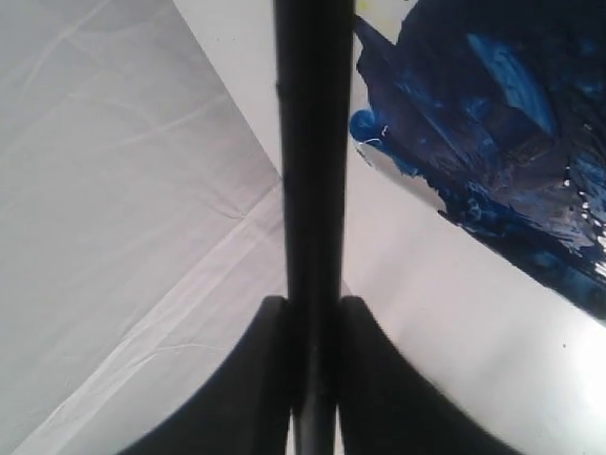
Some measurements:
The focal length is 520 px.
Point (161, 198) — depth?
approximately 60.5 cm
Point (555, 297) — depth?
approximately 28.2 cm
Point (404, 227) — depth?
approximately 38.9 cm
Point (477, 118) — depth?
approximately 20.7 cm
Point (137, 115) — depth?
approximately 52.9 cm
